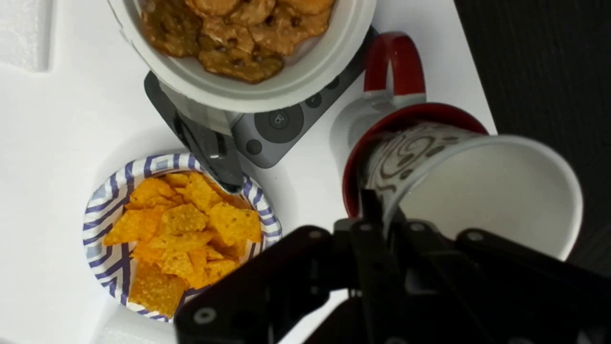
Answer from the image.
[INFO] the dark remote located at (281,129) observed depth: 28 centimetres
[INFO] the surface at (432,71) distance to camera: 28 centimetres
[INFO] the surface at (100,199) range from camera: 26 centimetres
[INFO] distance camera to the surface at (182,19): 23 centimetres
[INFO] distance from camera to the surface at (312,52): 24 centimetres
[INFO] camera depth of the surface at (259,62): 24 centimetres
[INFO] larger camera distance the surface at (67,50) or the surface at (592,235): the surface at (592,235)
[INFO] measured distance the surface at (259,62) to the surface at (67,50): 14 centimetres
